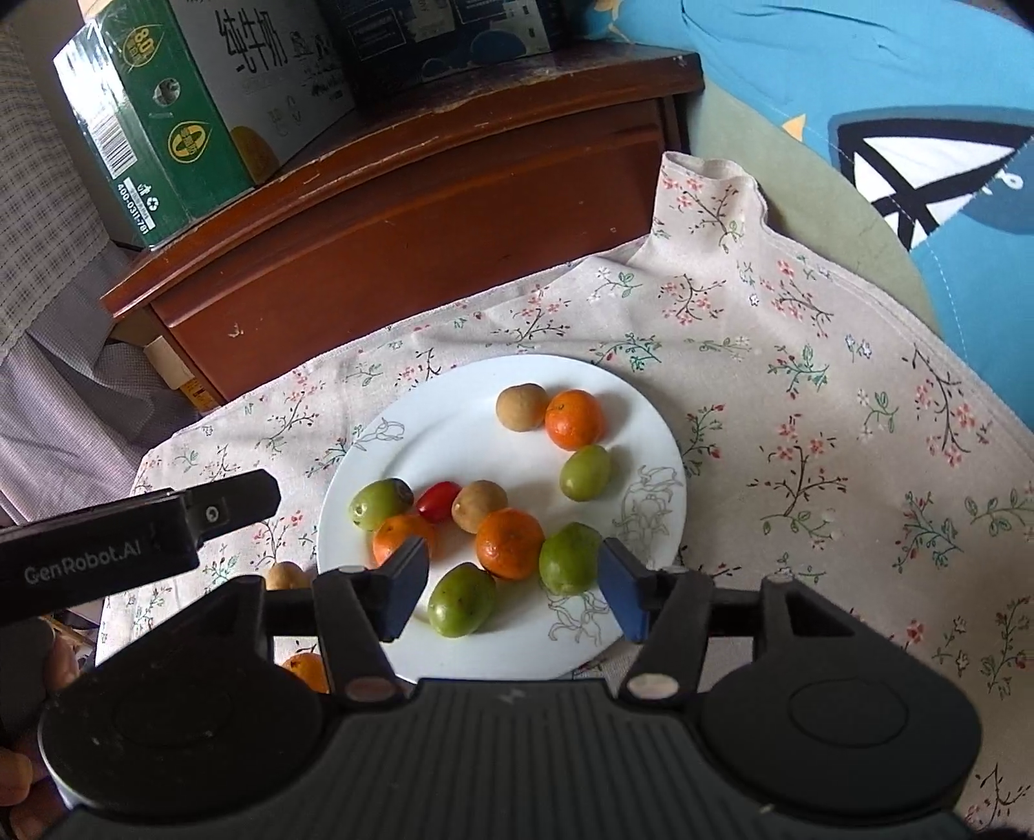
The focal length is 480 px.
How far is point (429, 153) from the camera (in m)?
0.268
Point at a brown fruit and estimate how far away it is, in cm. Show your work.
Position in the image: (483, 497)
Edge pixels: (455, 523), (498, 485)
Apparent size = √((498 − 455)² + (523 − 485)²) = 57 px
Actual size ≈ 2.9 cm
Distance from the camera = focal length × actual size ÷ apparent size = 480 × 2.9 ÷ 57 = 24.4 cm
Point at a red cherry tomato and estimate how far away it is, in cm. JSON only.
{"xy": [436, 503], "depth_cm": 25.0}
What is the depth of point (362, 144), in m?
0.254
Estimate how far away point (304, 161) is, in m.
0.263
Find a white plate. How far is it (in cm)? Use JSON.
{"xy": [439, 433], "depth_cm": 29.9}
